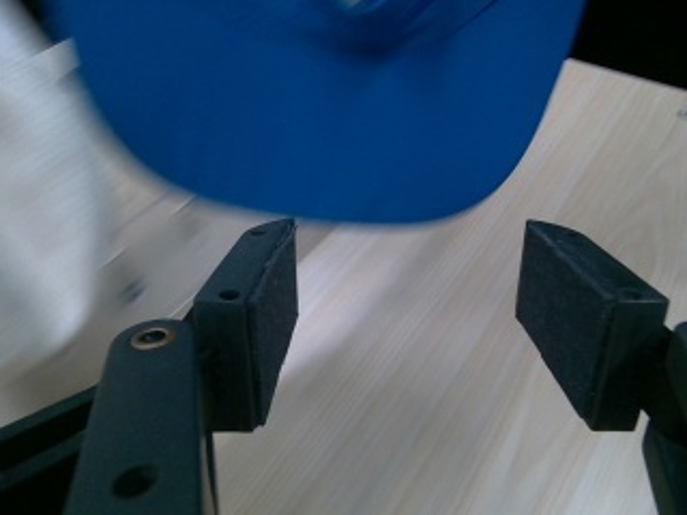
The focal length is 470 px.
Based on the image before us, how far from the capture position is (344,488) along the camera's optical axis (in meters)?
0.193

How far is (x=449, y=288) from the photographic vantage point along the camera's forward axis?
0.251 m

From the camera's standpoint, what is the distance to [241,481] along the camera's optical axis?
0.199 meters

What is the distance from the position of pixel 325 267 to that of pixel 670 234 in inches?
8.11

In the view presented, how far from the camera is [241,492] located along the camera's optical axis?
0.196 metres

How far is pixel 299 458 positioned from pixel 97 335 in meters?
0.114

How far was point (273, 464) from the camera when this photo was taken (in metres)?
0.202

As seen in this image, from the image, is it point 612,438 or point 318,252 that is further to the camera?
point 318,252

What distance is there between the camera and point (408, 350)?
0.755 ft

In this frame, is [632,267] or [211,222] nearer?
[632,267]

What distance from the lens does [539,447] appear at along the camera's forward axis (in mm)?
195

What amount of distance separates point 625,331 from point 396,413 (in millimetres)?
159

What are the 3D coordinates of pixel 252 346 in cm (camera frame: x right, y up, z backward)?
(-1.5, -1.4, -7.7)

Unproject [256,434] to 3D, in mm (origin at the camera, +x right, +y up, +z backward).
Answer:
(-38, -79, -211)

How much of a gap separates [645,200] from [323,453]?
9.73 inches

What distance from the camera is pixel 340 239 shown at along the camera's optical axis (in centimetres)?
28.1

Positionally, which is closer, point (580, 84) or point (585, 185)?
point (585, 185)

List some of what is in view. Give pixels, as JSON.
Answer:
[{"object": "blue brim", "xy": [335, 119]}]
